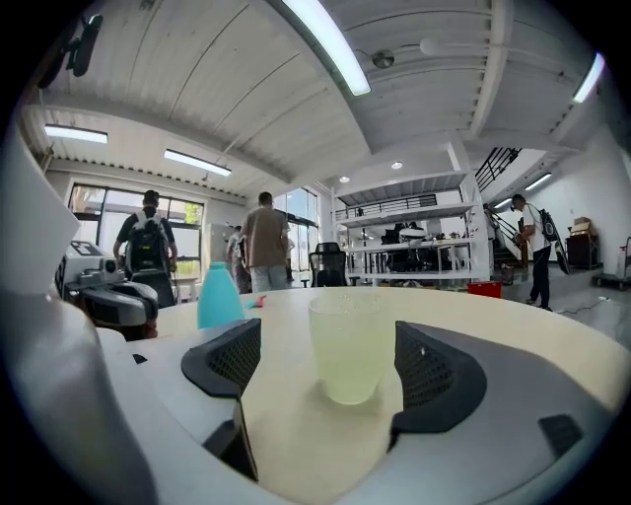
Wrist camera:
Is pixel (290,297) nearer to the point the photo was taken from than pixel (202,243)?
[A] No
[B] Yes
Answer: B
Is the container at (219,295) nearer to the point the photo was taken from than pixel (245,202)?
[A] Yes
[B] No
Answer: A
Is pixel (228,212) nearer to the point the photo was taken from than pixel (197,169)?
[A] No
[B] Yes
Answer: A
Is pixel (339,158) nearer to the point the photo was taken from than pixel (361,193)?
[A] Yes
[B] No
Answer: B
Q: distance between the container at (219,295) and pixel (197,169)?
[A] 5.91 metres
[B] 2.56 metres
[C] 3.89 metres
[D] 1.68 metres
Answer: C
